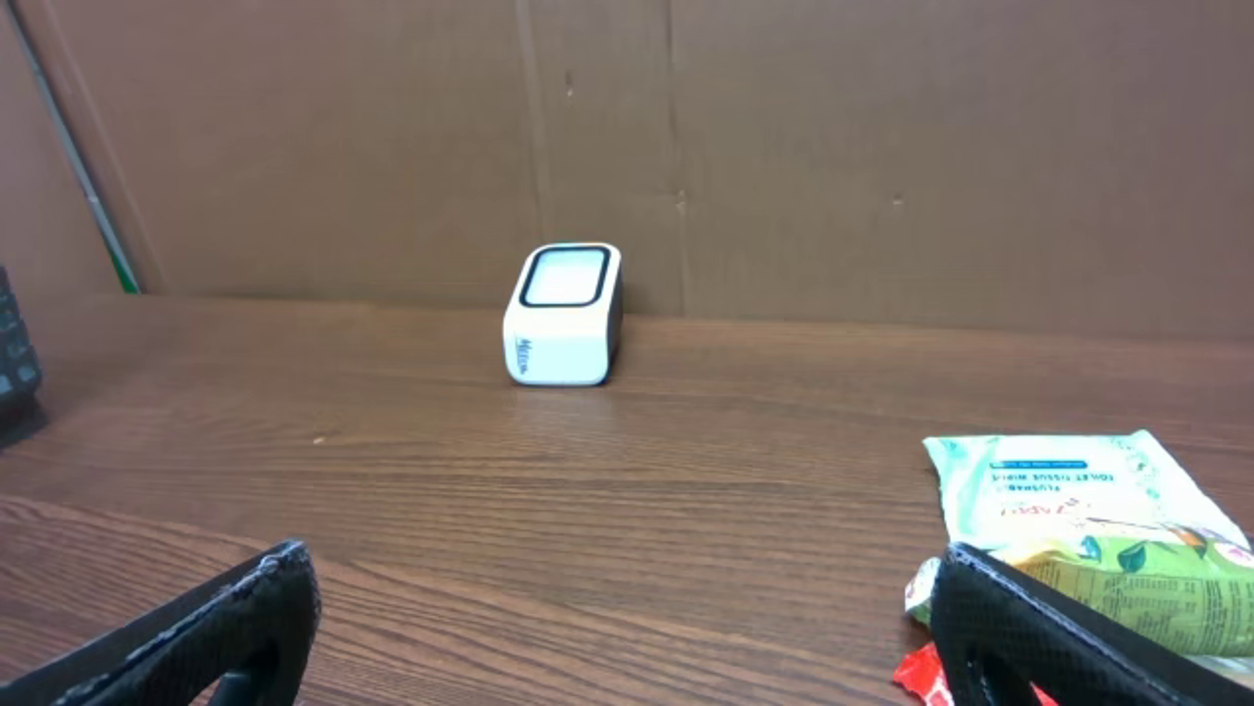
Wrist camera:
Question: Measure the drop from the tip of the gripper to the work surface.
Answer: About 0.184 metres

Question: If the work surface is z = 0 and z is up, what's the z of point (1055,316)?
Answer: About 0.017 metres

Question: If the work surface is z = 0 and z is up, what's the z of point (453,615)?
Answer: About 0.000 metres

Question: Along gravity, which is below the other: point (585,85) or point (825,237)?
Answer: Point (825,237)

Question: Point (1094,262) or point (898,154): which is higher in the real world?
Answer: Point (898,154)

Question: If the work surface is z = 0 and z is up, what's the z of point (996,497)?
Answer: About 0.022 metres

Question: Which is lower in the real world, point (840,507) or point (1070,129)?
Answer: Point (840,507)

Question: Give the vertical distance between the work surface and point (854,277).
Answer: About 0.046 metres

